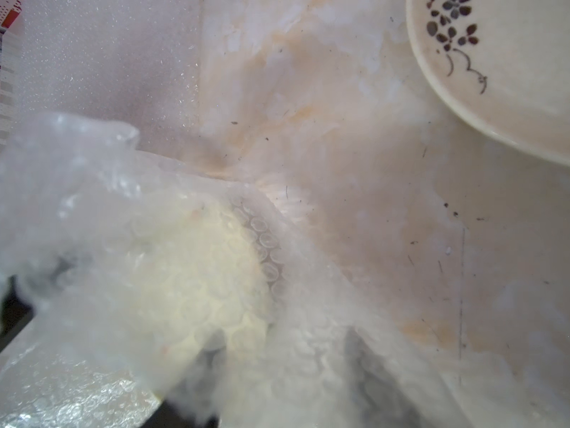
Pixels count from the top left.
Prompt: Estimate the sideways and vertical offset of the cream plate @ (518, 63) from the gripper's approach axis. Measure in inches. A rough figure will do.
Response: right: 4 in, up: 4 in

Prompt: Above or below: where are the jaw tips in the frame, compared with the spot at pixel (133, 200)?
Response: below

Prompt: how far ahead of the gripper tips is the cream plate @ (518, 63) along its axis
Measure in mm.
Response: about 62 mm

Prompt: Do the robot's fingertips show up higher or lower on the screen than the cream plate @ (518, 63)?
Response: lower

